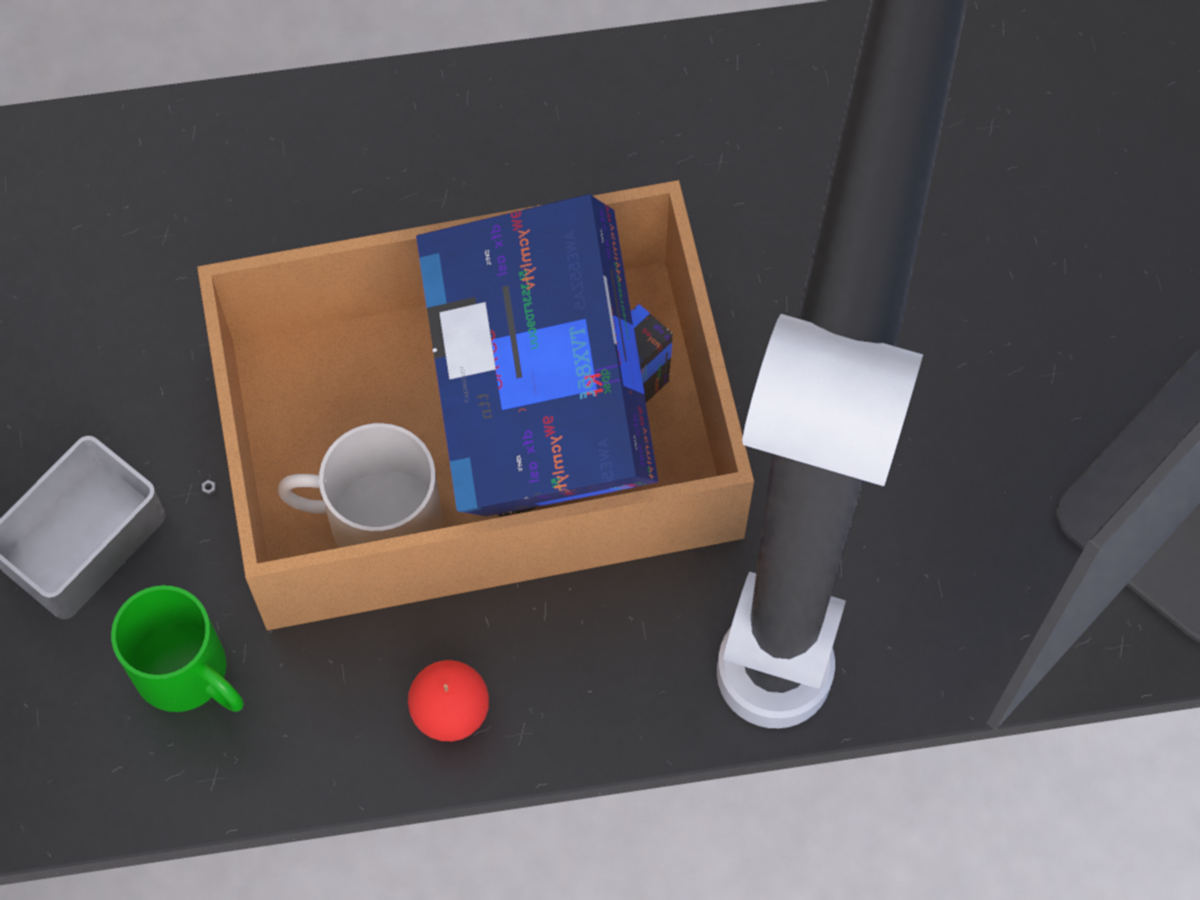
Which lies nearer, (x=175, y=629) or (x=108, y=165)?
(x=175, y=629)

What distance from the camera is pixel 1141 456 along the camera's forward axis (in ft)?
6.07

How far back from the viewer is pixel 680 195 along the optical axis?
5.959 ft

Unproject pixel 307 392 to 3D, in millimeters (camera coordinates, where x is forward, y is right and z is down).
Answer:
(1878, -237, -47)

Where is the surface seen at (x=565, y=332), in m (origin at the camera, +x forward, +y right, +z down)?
(1.684, -0.025, -0.085)

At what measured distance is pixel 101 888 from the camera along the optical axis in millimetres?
2421

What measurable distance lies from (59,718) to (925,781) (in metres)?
1.04

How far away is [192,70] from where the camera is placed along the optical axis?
9.208 ft

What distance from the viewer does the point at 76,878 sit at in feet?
7.96

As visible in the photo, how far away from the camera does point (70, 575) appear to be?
5.959ft

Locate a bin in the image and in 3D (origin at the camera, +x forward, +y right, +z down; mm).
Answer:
[77, 526], at (1832, -412, 60)

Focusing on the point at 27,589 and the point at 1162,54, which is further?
the point at 1162,54

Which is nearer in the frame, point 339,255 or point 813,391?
point 813,391

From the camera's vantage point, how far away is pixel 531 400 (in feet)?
5.53

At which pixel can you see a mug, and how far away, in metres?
(172,650), 1.792 metres

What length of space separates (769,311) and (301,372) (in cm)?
38.6

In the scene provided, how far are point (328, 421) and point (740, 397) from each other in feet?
1.09

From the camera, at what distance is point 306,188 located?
76.94 inches

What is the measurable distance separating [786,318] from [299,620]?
75.4cm
